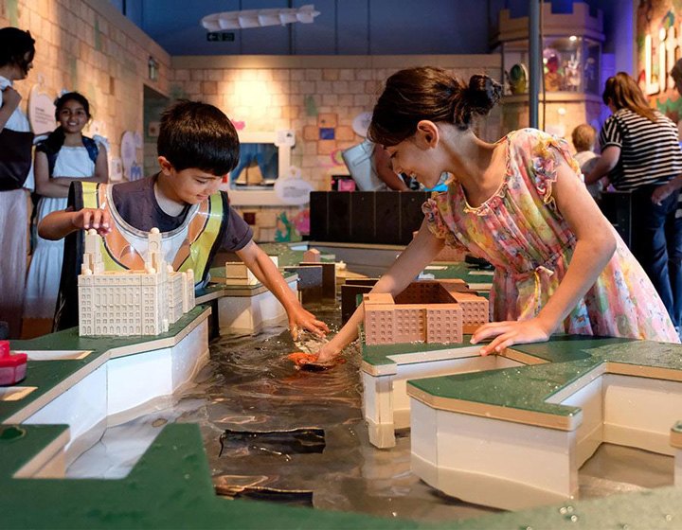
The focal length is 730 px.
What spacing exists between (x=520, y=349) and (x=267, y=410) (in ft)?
2.11

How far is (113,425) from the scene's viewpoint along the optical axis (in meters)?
1.70

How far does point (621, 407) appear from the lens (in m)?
1.62

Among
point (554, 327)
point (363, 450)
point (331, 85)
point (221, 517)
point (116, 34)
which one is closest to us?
point (221, 517)

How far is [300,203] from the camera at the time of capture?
11.1 m

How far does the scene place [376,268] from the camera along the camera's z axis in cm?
583

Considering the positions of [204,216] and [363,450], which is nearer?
[363,450]

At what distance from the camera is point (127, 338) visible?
195 centimetres

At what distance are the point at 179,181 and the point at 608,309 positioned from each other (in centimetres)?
148

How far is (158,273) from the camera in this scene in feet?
6.64

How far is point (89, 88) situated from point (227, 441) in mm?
6259

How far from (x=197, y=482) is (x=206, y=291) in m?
2.00

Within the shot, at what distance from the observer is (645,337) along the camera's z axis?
204 cm

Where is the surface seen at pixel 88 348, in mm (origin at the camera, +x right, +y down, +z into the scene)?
(-621, 206, 1785)

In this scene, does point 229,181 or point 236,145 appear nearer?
point 236,145

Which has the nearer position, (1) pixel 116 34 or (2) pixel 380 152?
(2) pixel 380 152

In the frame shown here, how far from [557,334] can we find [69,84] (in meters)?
5.62

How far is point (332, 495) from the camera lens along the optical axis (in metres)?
1.26

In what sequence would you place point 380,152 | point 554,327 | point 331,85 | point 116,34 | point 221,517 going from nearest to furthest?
point 221,517
point 554,327
point 380,152
point 116,34
point 331,85

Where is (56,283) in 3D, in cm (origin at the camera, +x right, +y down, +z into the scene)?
(-196, 13, 501)

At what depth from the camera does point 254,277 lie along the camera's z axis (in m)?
3.24

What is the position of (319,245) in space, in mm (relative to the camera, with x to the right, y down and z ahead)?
(-194, -177, 6613)

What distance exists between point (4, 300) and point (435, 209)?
329cm
